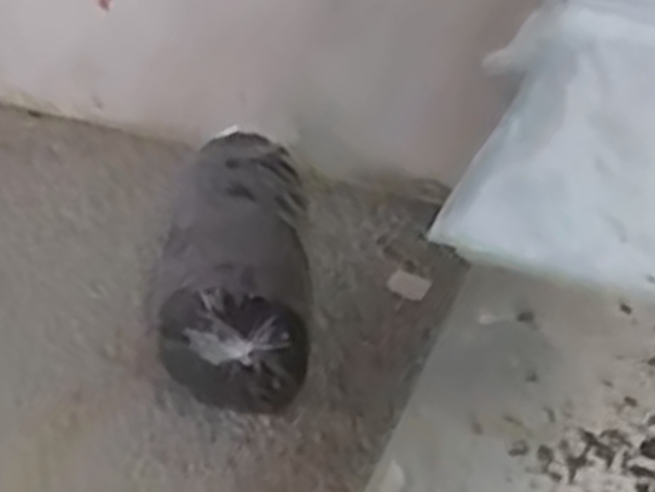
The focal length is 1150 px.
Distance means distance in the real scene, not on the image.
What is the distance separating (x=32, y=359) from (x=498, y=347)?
3.463 ft

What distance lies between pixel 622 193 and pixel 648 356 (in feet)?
0.625

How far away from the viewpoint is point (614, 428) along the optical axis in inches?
27.26

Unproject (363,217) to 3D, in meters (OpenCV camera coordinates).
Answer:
(0.058, -0.047, 1.891)

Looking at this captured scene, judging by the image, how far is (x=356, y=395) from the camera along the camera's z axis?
1638 millimetres

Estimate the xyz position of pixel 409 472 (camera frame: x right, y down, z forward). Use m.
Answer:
(0.048, 0.132, 0.669)

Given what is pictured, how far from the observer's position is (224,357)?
1.477 m

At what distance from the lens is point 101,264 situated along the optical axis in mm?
1790

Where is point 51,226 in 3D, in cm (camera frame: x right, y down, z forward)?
(-45.3, -3.3, 187.0)

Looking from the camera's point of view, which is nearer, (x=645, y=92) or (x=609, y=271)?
(x=609, y=271)

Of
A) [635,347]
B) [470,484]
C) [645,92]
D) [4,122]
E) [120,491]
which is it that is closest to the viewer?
[470,484]

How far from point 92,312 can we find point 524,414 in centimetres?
110.0

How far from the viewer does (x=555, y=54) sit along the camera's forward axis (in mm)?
1059

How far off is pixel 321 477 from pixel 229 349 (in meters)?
0.210

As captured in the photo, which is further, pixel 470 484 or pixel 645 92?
pixel 645 92

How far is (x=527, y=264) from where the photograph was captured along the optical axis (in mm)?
828

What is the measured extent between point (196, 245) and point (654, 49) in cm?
74.5

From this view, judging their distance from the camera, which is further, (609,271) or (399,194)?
(399,194)

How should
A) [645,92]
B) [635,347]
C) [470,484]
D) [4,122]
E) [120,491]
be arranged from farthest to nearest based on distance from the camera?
[4,122]
[120,491]
[645,92]
[635,347]
[470,484]

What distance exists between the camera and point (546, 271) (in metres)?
0.817

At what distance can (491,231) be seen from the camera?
0.847 m

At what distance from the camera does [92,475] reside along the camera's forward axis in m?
1.495

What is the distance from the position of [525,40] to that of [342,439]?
0.661 metres
